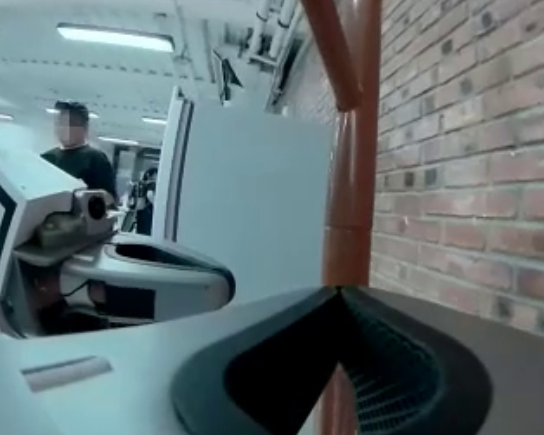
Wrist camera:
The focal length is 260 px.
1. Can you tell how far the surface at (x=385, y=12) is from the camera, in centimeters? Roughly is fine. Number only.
65
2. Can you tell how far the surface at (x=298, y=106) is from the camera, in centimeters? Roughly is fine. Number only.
192
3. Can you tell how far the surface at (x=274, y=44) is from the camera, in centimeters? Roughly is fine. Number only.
188
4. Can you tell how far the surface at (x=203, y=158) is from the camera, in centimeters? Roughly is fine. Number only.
71
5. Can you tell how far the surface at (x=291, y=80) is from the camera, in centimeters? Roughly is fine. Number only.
241
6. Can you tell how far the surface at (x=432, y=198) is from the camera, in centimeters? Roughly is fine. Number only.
49
